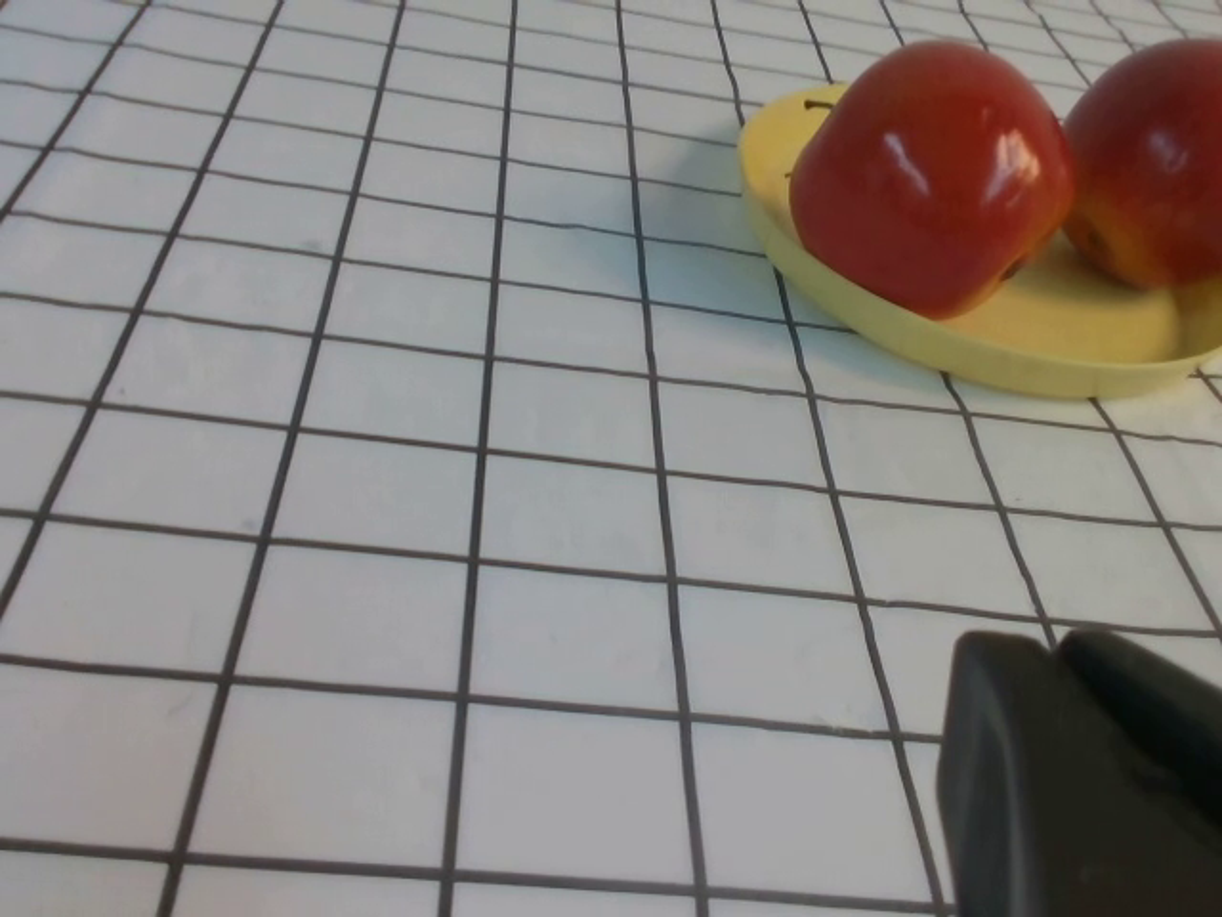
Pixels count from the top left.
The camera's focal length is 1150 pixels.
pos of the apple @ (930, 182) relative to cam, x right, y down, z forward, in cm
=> (9.3, -8.3, 33.0)
